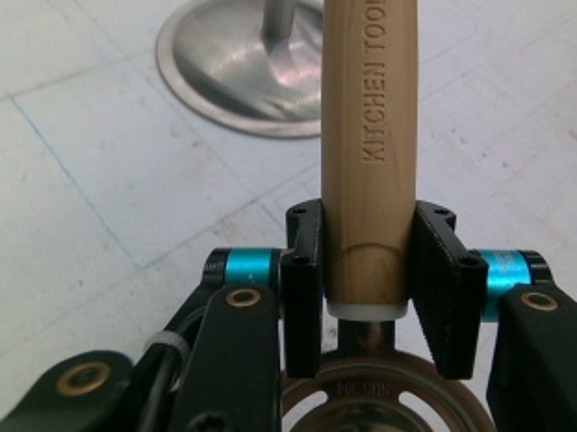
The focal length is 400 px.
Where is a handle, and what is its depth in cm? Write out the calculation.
Location: (370, 36)
Edges: (323, 156), (414, 156)
Size in the image = 414 − 323 = 91 px
True size ≈ 2.1 cm
Depth = focal length × true size ÷ size in the image = 400 × 2.1 ÷ 91 = 9.2 cm
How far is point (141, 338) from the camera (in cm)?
15.9
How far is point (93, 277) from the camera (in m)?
0.168
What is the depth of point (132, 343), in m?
0.158
